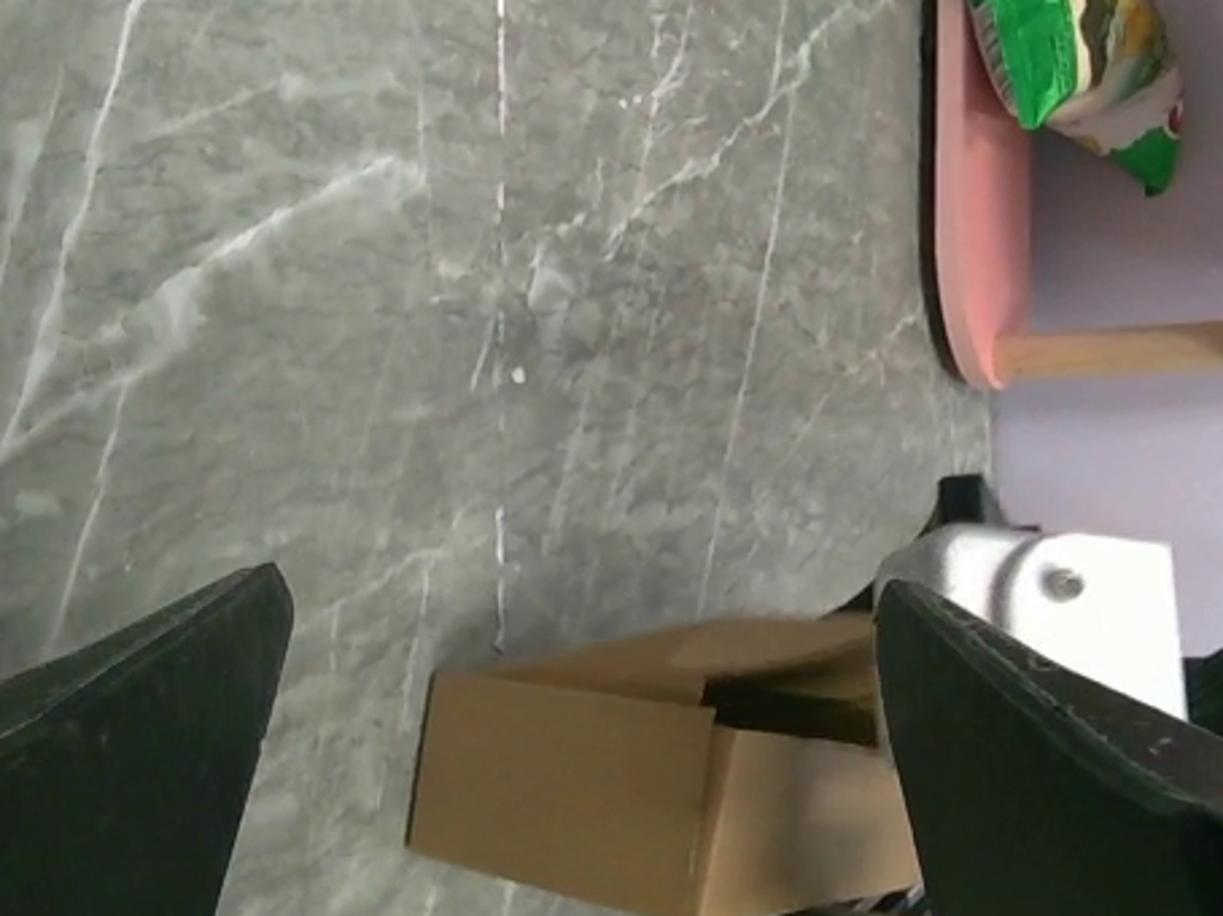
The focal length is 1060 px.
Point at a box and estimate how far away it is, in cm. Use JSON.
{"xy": [690, 777], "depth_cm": 25.5}
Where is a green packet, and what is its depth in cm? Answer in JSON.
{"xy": [1073, 41], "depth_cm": 61.4}
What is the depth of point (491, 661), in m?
0.328
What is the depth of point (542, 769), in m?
0.278
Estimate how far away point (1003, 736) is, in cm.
10.0
